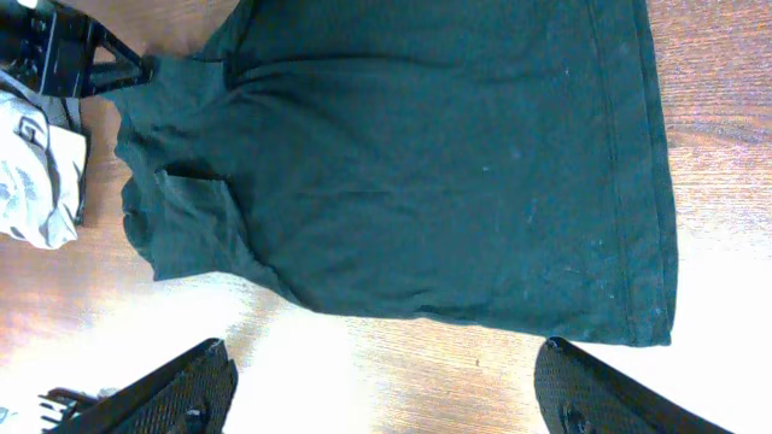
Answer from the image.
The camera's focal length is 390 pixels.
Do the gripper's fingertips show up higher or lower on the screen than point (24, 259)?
lower

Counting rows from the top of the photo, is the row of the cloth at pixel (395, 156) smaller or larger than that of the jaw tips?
smaller

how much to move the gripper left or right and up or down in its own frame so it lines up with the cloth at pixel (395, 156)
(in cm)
0.9 right, 2.4 down

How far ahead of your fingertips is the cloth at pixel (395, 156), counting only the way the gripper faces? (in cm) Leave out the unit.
26.2

